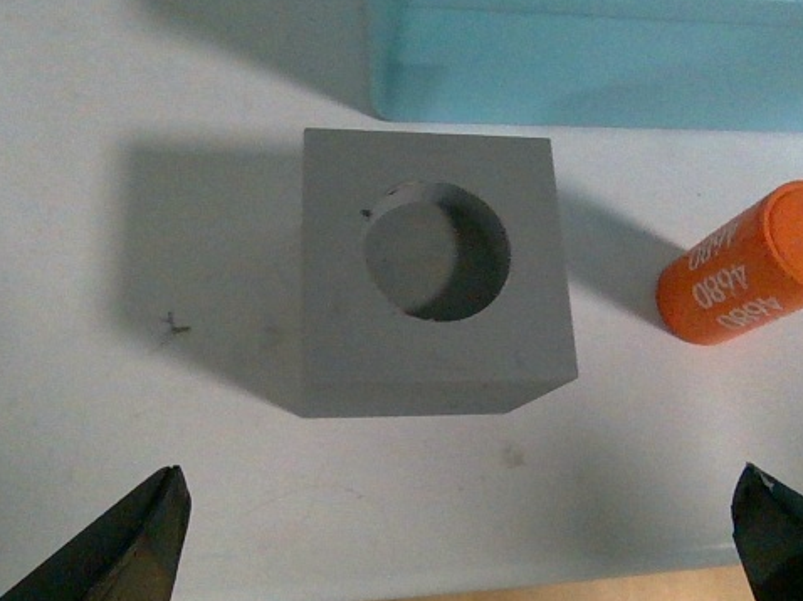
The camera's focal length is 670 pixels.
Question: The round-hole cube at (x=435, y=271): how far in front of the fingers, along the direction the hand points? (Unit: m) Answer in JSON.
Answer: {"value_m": 0.138}

